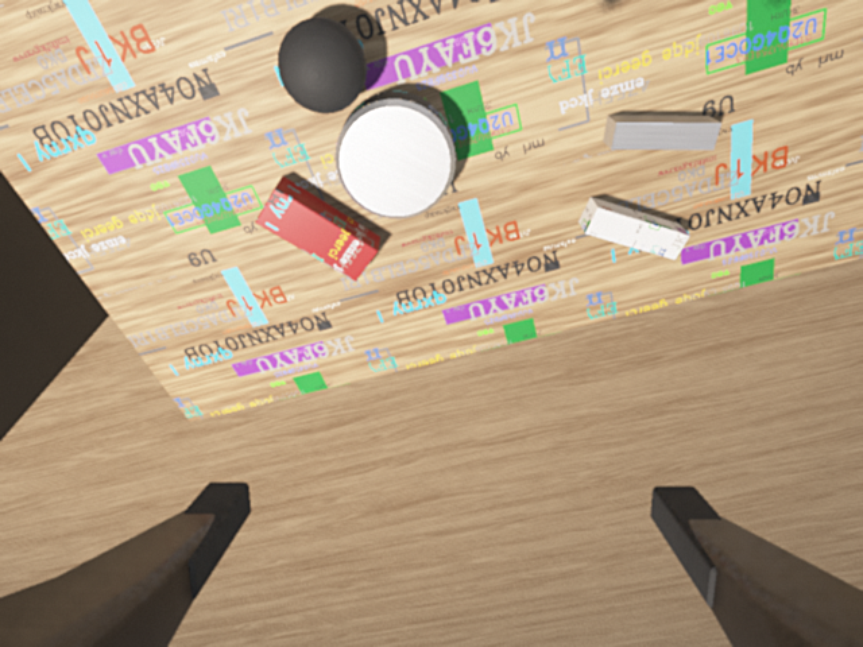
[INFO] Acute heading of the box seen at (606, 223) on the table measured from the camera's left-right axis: 17°
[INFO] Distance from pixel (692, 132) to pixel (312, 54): 26.3 cm
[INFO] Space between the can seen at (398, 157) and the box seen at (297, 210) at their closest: 2.5 cm
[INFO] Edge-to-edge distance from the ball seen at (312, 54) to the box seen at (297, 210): 6.4 cm
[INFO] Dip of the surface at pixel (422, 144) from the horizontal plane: 0°
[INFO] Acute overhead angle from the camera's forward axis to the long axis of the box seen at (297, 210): 53°
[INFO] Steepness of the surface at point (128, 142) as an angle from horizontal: 0°
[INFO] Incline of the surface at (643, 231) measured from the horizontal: 1°
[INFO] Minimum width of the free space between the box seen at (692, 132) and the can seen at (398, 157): 11.2 cm
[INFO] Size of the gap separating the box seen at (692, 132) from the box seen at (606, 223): 4.4 cm
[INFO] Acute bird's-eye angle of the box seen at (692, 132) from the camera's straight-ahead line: 88°
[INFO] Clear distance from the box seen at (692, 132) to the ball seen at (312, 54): 17.5 cm
